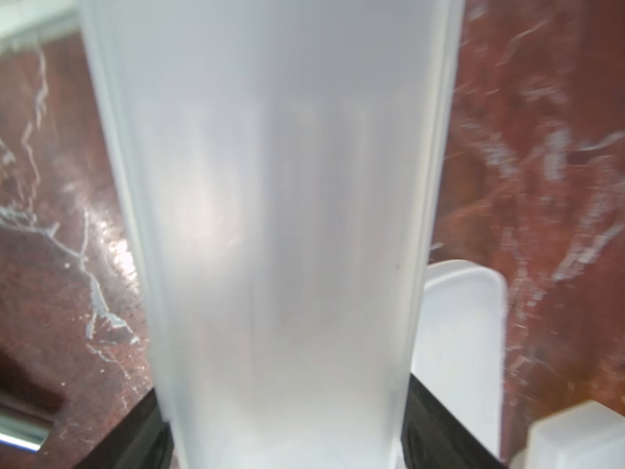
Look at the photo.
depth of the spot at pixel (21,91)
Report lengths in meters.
0.094 meters
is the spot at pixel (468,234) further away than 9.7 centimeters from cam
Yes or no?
Yes
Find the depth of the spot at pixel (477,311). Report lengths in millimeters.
172 millimeters
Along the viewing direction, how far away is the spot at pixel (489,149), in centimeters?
17.0 centimeters
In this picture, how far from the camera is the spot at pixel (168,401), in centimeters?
7.9 centimeters
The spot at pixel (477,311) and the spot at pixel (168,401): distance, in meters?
0.172 meters
